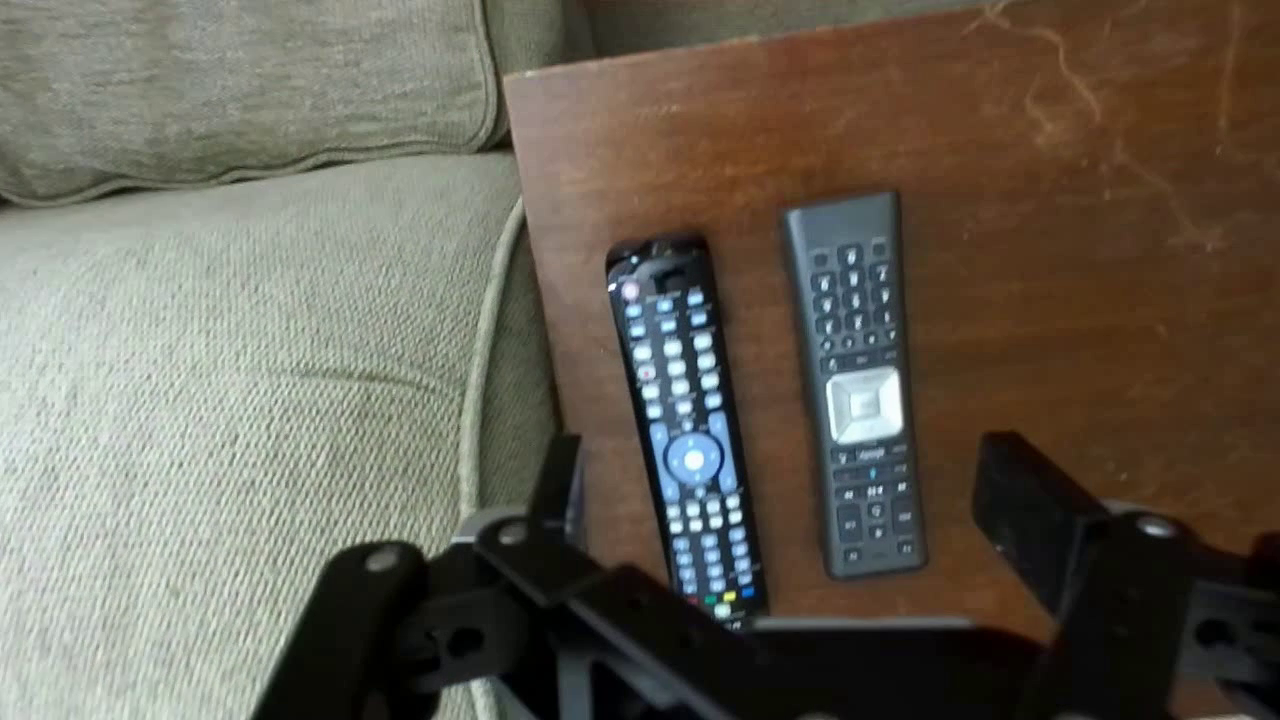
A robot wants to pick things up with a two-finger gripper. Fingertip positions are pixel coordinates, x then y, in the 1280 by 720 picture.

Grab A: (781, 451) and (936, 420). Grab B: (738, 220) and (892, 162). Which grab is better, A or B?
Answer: A

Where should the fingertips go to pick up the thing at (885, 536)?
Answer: [[782, 401], [924, 380]]

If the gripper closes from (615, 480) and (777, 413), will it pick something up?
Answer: Yes

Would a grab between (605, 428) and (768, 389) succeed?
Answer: Yes

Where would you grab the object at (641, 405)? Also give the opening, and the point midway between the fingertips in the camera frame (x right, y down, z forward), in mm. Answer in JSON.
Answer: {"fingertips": [[623, 444], [760, 422]], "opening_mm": 70, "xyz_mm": [23, 34, 368]}

